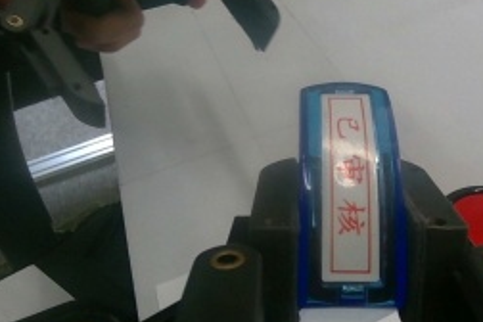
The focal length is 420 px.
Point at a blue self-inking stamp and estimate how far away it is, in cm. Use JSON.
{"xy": [351, 204], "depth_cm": 8.9}
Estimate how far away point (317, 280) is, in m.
0.087
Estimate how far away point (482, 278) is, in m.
0.066
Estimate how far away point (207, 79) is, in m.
0.380
